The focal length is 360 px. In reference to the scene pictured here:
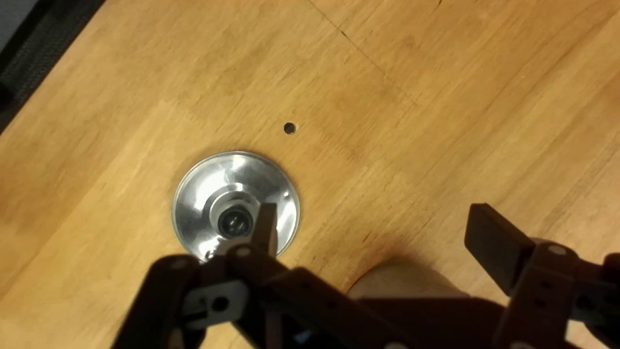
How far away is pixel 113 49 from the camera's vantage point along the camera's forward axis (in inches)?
9.71

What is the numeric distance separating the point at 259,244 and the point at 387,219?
0.642 ft

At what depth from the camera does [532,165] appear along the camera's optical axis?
0.31 meters

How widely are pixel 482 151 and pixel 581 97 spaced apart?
97mm

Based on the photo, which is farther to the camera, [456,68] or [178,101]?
[456,68]

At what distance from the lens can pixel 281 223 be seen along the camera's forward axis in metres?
0.28

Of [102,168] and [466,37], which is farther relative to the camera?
[466,37]

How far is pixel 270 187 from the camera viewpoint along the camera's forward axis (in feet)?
0.89

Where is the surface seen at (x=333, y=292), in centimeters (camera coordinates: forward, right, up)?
(8.8, 0.5, -2.9)

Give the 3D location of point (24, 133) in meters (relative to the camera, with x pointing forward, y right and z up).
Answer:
(0.248, -0.200, 0.030)

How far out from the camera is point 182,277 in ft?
0.32

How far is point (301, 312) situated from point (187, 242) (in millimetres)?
211

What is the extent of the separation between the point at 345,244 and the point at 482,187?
0.419 ft

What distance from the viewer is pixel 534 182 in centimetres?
31.1

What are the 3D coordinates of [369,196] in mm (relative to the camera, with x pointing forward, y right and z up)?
(293, 47, -16)

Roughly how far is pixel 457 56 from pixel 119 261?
1.011 ft

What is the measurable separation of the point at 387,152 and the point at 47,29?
0.26 metres

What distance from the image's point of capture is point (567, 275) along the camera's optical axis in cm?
9.7

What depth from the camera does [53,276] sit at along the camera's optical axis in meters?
0.27

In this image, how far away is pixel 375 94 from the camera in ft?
0.91
